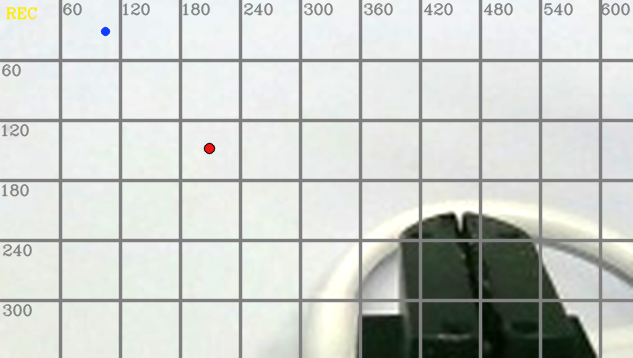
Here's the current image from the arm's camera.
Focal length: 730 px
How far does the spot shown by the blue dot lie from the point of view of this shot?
around 23.3 centimeters
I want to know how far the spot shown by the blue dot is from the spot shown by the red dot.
around 6.2 centimeters
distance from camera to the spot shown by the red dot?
around 19.8 centimeters
